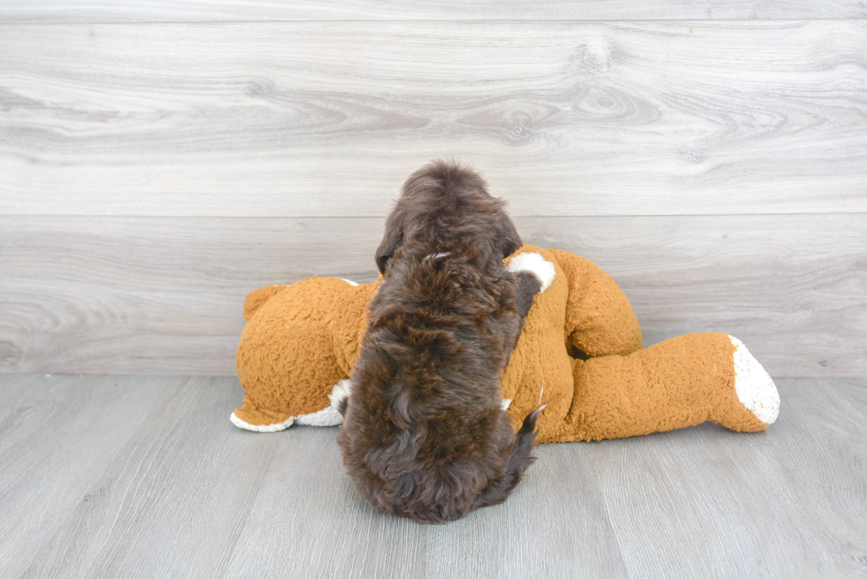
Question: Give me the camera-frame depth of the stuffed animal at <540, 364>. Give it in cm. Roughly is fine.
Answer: 79 centimeters

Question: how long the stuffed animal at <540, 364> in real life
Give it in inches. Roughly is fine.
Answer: 22 inches

